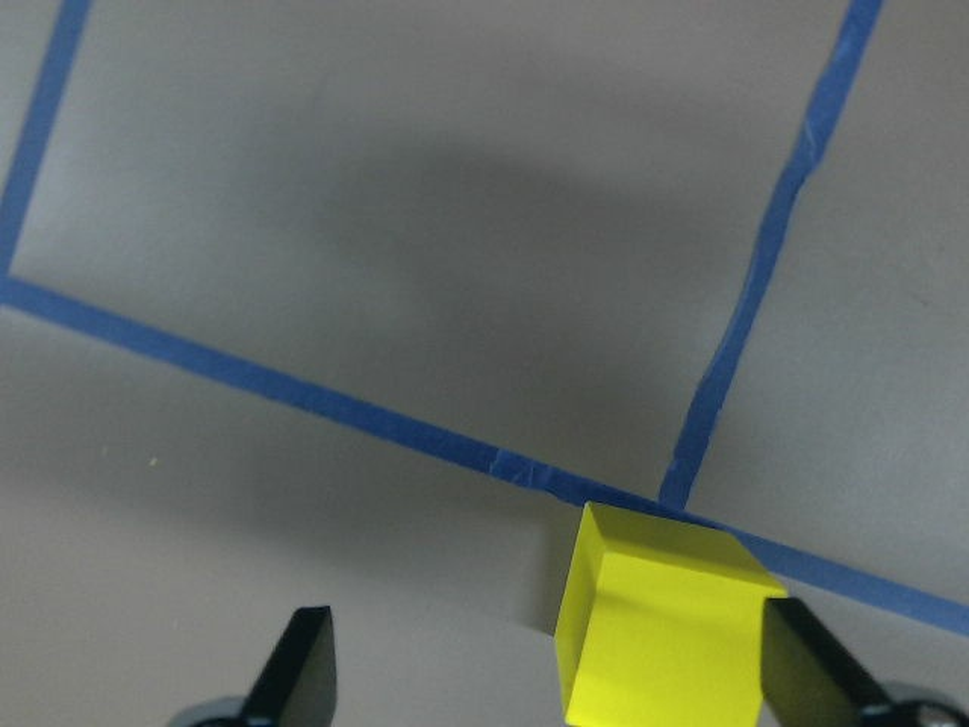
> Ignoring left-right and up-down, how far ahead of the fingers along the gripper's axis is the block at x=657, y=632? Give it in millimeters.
About 27 millimeters
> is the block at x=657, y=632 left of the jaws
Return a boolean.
False
